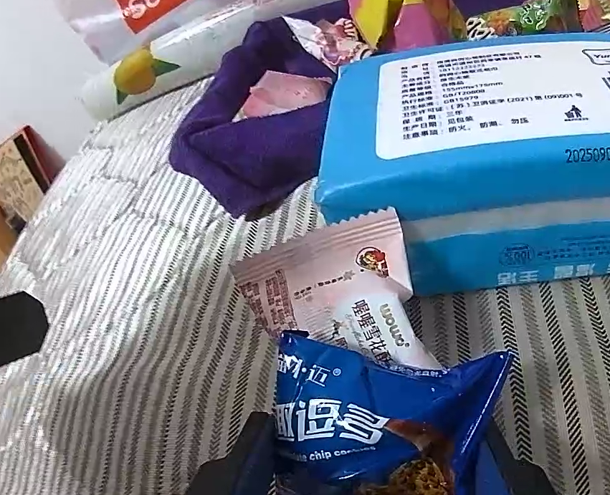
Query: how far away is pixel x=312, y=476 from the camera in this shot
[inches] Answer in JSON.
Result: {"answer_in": 4.0}
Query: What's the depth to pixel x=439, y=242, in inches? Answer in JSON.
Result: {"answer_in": 5.2}
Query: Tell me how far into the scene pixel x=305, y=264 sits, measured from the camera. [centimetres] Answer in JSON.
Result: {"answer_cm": 13.3}
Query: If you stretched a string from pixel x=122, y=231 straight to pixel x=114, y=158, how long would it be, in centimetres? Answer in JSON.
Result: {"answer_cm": 13.6}
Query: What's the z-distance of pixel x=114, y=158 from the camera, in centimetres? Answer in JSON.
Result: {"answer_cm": 37.7}
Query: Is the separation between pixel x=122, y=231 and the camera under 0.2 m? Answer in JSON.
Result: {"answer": false}
